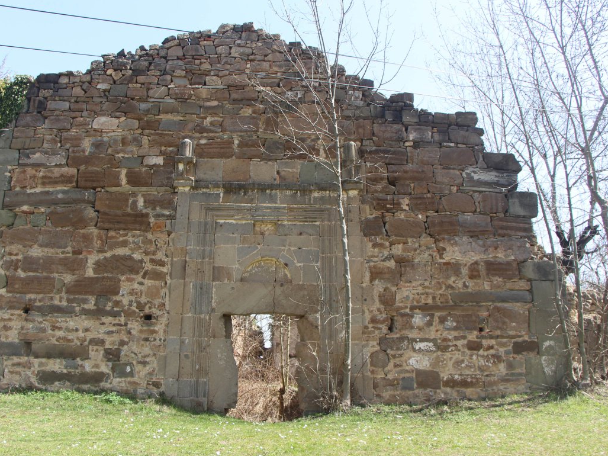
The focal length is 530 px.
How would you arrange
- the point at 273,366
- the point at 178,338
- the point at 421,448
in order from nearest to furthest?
the point at 421,448, the point at 178,338, the point at 273,366

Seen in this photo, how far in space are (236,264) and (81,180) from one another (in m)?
2.93

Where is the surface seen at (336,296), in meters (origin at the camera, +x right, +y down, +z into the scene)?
(0.50, 1.06, 8.13)

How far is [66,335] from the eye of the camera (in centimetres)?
789

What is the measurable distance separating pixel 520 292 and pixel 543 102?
3659mm

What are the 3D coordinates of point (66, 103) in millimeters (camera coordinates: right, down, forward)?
(-4061, -2116, 8853)

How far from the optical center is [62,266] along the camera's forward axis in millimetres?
8159

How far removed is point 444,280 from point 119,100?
20.2 ft

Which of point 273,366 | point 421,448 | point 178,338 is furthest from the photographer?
point 273,366

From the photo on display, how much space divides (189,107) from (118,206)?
6.75ft

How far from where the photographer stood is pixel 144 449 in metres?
5.42

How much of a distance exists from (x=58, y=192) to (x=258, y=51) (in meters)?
4.11

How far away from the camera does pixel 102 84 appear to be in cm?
894

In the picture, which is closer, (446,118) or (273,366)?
(446,118)

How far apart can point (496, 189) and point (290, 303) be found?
12.8ft

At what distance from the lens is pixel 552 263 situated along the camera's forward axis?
336 inches

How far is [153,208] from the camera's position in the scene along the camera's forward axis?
8415 millimetres

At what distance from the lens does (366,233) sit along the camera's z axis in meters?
8.45

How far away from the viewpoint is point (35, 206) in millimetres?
8395

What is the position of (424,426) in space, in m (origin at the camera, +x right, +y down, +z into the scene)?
(1.55, 2.57, 6.86)

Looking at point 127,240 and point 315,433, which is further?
point 127,240

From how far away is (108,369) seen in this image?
779 centimetres

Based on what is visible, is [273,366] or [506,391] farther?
[273,366]
